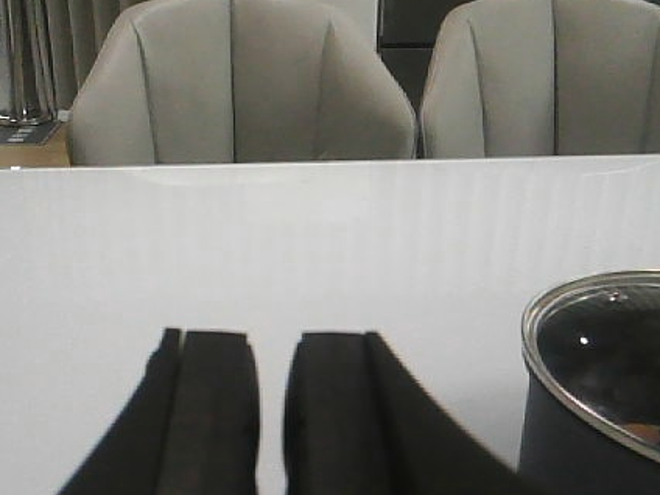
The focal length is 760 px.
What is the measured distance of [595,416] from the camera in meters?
0.30

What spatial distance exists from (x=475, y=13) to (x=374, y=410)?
3.861ft

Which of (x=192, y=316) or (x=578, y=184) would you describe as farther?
(x=578, y=184)

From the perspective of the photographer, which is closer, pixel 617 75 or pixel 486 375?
pixel 486 375

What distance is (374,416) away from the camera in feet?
0.32

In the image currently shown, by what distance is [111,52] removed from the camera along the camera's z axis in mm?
1057

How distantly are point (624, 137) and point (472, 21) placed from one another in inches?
11.58

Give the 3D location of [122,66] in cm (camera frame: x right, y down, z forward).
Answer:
(-29.3, -25.6, 105.1)

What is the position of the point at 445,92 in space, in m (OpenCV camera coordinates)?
(0.168, -0.226, 1.116)

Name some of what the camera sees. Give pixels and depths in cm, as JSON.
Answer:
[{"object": "pot", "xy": [600, 489], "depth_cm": 31.0}]

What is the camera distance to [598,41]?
1200 millimetres

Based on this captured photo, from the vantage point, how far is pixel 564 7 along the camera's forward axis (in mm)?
1217

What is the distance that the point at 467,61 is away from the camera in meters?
1.16

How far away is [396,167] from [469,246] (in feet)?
0.74

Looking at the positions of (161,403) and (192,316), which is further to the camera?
(192,316)

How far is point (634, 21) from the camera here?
1.19 meters

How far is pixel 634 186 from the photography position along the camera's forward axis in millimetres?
834

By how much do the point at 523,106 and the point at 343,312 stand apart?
29.88 inches
